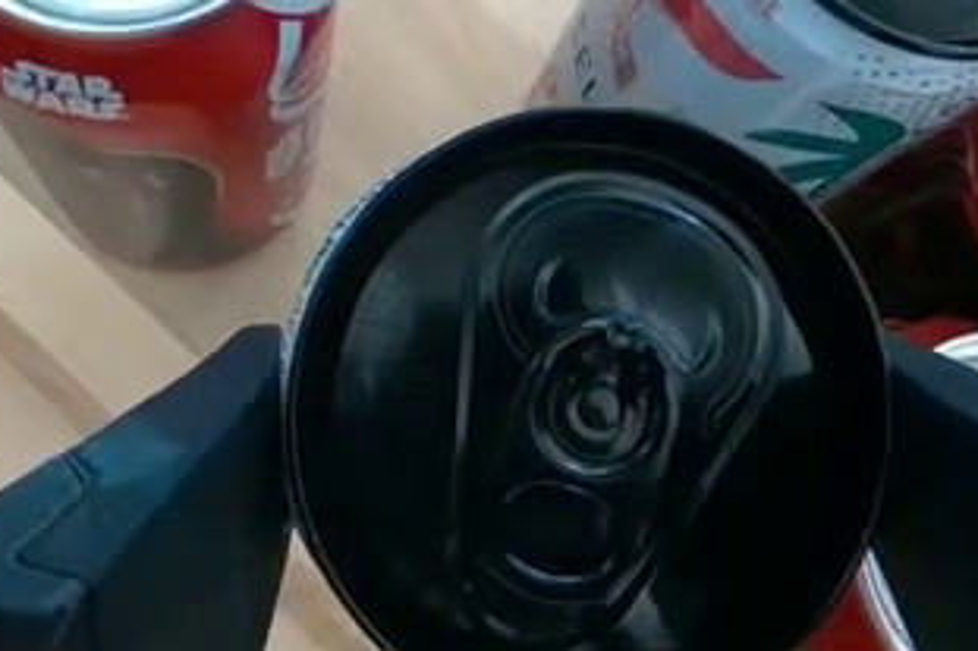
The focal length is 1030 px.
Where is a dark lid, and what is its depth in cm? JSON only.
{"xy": [586, 400], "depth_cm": 9.2}
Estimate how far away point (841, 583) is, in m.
0.090
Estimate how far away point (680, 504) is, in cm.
9.2
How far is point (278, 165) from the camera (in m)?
0.196
